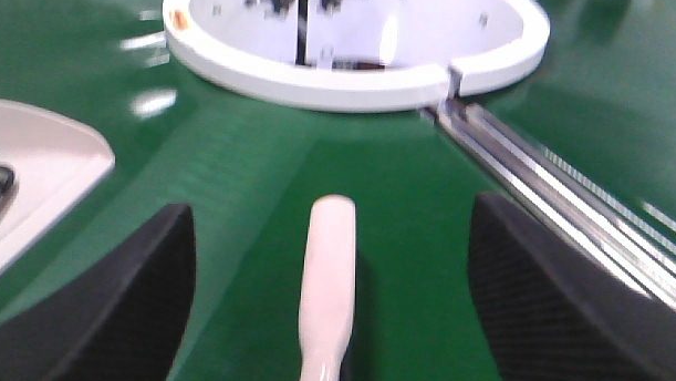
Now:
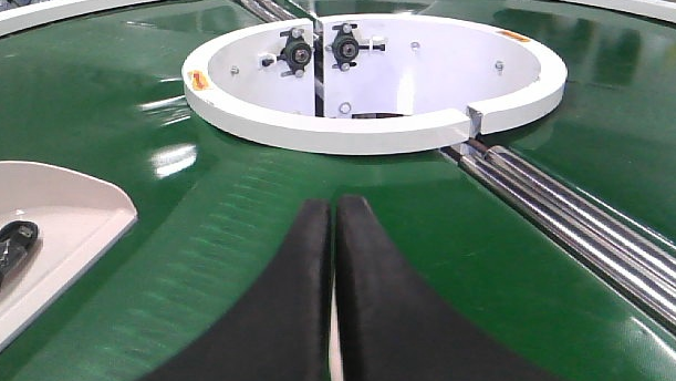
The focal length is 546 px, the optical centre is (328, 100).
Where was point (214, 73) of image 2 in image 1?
[195, 13]
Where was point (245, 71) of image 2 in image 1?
[227, 10]
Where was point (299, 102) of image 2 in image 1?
[281, 45]
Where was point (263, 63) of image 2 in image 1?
[246, 1]
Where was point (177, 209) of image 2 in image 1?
[156, 157]
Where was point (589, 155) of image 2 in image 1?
[562, 119]
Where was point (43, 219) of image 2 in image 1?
[20, 161]
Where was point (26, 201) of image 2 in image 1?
[2, 139]
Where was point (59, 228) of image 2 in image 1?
[35, 171]
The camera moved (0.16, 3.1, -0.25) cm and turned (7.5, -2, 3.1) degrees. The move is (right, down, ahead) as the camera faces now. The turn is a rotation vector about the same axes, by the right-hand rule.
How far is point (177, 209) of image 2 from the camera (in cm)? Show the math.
In image 1: (156, 157)
Lens distortion: small
Corrected for the turn = (156, 157) rotated by (-7.5, 2, -3.1) degrees = (178, 239)
Shift in y = 239 - 209 = 30 px
Pixels from centre = 239 - 100 = 139 px
Depth = (focal length * move down - pixels from centre * move ahead) / shift = (546 * 3.1 - 139 * (-0.25)) / 30 = (1692.6 - (-34.75)) / 30 = 1727.35 / 30 = 57.6 cm
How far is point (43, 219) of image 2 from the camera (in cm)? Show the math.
In image 1: (20, 161)
Lens distortion: small
Corrected for the turn = (20, 161) rotated by (-7.5, 2, -3.1) degrees = (43, 249)
Shift in y = 249 - 219 = 30 px
Pixels from centre = 249 - 100 = 149 px
Depth = (focal length * move down - pixels from centre * move ahead) / shift = (546 * 3.1 - 149 * (-0.25)) / 30 = (1692.6 - (-37.25)) / 30 = 1729.85 / 30 = 57.7 cm
